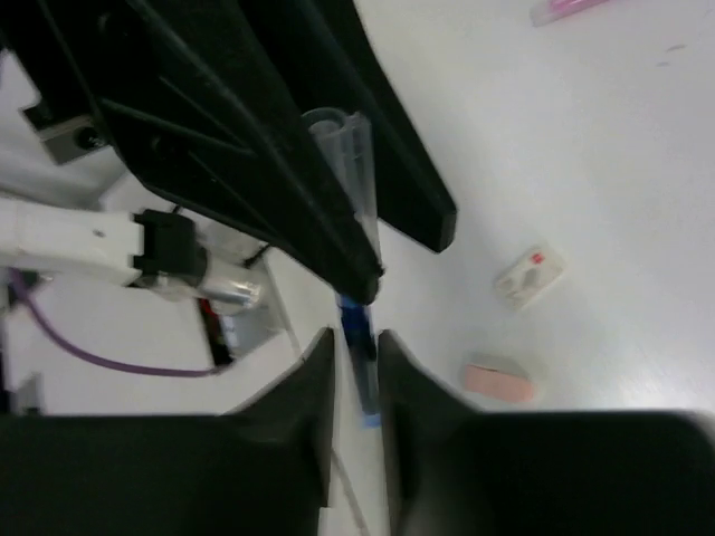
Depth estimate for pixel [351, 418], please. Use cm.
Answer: Approximately 47.3 cm.
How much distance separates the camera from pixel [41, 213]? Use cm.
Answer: Approximately 37.5 cm.
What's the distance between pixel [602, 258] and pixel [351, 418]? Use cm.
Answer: Approximately 29.5 cm.
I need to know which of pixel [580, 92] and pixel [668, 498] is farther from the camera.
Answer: Pixel [580, 92].
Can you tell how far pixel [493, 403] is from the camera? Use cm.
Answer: Approximately 40.8 cm.
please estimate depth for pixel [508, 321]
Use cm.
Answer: Approximately 41.5 cm.
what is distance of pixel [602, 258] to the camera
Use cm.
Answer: Approximately 38.8 cm.
